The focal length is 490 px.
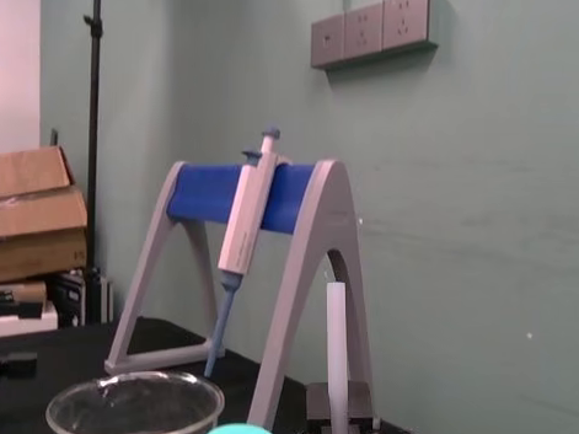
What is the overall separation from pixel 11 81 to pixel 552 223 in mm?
2624

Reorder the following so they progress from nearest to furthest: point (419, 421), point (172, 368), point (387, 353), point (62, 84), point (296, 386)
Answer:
point (296, 386), point (172, 368), point (419, 421), point (387, 353), point (62, 84)

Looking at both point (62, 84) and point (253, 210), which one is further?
point (62, 84)

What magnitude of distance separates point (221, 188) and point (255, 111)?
2.010 ft

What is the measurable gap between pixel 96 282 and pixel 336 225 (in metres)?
0.922

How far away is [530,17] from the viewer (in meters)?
0.657

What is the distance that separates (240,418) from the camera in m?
0.515

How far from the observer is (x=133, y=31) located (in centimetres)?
164.6

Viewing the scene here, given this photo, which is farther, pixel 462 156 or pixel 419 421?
pixel 419 421

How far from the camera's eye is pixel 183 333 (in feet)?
2.604

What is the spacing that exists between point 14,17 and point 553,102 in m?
2.639

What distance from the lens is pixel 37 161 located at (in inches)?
70.70

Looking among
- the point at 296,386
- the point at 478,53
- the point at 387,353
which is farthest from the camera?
the point at 387,353

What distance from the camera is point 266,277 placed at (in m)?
1.088

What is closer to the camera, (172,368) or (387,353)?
(172,368)

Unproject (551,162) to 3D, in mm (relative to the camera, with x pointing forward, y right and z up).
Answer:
(637, 353, 73)

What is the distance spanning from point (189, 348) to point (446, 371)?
1.317ft

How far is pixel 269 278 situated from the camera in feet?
3.532

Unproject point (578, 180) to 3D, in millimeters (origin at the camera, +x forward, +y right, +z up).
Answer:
(612, 375, 48)

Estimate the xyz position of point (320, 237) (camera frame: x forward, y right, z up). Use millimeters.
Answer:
(426, 27, -19)

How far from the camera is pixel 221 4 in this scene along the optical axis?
1.238m

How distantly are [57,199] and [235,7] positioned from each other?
1042mm

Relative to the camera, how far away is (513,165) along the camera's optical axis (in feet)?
2.219
